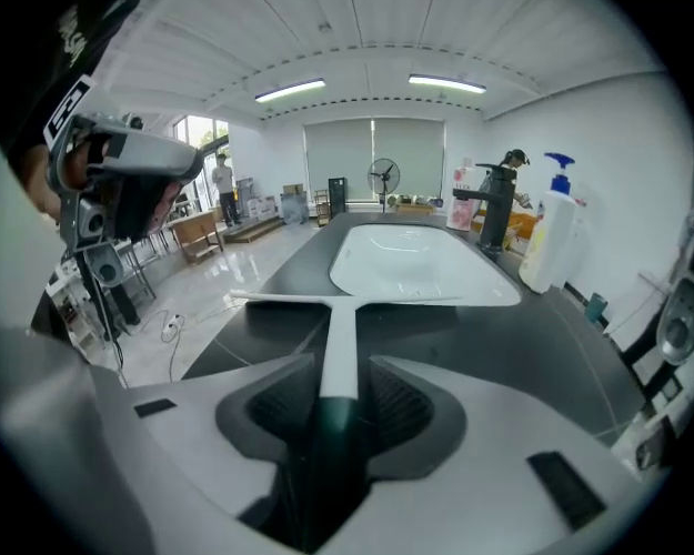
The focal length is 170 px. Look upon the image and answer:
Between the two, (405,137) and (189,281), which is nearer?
(189,281)

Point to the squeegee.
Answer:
(340,339)

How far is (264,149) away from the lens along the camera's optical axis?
3512mm

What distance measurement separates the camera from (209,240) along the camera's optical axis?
2610mm

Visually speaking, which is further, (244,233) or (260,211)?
(260,211)

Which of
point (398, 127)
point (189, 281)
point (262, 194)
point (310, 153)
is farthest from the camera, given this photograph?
point (262, 194)

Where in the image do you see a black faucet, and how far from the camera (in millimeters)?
[494,211], 273 millimeters

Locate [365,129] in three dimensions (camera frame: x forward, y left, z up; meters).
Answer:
(3.086, -0.439, 3.393)

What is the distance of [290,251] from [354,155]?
9.475ft

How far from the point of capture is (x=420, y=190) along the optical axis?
3588 mm

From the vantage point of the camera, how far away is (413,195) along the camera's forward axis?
12.073ft

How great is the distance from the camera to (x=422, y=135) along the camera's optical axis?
2.945m

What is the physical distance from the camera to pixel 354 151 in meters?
3.393

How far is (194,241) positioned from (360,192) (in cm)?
358.9

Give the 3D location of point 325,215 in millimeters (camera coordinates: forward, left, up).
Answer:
(3714, 485, 1422)

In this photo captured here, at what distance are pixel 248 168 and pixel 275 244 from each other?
3.117m

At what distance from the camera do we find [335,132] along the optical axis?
10.553ft

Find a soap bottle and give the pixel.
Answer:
[549,234]

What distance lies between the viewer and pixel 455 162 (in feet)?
9.884

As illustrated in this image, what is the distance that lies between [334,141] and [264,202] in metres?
2.303
